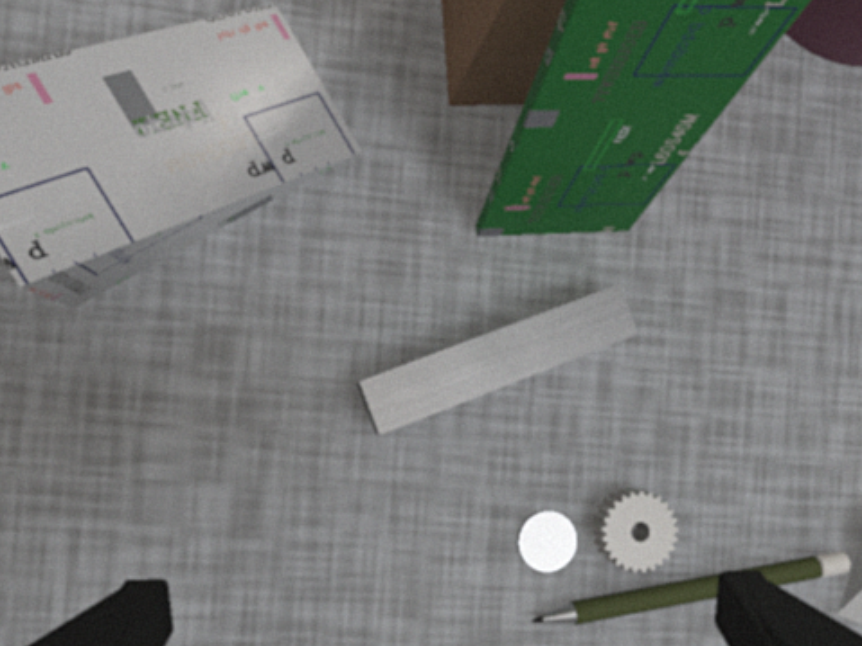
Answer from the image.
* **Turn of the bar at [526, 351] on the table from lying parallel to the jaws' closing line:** 20 degrees
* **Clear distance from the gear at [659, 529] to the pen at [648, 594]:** 8mm
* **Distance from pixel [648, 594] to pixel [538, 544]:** 44mm
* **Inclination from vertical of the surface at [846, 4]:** 4 degrees
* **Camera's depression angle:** 79 degrees
